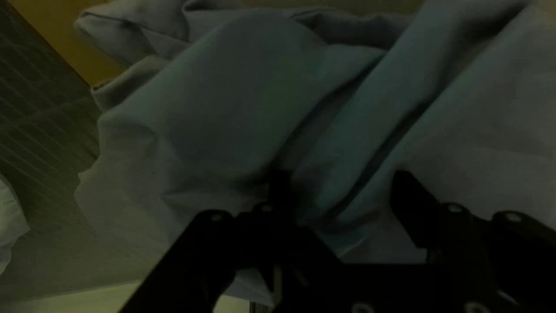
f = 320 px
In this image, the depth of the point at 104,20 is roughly 16.1 centimetres.
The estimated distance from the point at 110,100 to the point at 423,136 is 15.6 centimetres.
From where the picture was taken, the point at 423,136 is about 15.0 centimetres away.
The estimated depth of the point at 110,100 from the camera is 16.3 centimetres.
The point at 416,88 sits 14.7 centimetres from the camera.
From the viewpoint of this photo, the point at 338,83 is 15.1 centimetres away.
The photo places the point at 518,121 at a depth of 15.4 centimetres.
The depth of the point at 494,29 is 15.3 centimetres.
